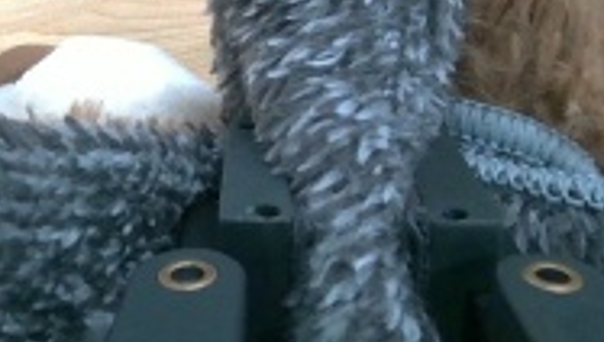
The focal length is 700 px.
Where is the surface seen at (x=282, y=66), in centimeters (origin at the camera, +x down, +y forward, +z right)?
(-1.5, 9.9, -0.3)

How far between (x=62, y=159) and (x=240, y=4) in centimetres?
3.4

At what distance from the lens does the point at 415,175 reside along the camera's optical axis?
0.094 metres

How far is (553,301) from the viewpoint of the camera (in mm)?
72

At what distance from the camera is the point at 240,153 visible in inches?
3.87

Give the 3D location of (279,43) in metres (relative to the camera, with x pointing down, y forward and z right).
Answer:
(-0.018, 0.099, -0.003)

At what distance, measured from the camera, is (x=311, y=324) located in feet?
0.266

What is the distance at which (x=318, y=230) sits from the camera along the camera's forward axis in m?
0.087

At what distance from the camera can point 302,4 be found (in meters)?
0.100

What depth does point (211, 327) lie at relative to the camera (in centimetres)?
6.7

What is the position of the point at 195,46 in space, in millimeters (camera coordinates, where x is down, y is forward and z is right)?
(-51, 288, -44)

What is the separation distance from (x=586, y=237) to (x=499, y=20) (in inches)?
2.45

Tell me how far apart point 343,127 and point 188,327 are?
1.47 inches

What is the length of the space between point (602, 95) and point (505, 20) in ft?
0.090

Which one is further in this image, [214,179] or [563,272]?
[214,179]

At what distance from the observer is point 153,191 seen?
0.100 m

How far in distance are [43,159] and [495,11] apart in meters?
0.097

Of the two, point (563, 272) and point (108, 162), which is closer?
point (563, 272)

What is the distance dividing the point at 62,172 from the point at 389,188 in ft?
0.146

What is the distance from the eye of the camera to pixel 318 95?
0.316 feet
